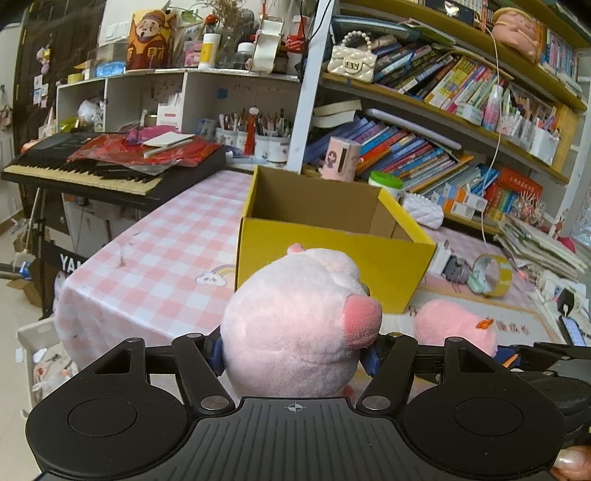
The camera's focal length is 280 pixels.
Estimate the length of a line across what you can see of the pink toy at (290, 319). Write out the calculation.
Actual size ~ 6.2 cm
Endpoints: (222, 319), (381, 321)
Size in pixels = sqrt((381 - 222)**2 + (321 - 319)**2) = 159 px
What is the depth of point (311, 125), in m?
0.715
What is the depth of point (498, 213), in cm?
82.3
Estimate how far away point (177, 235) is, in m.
0.441
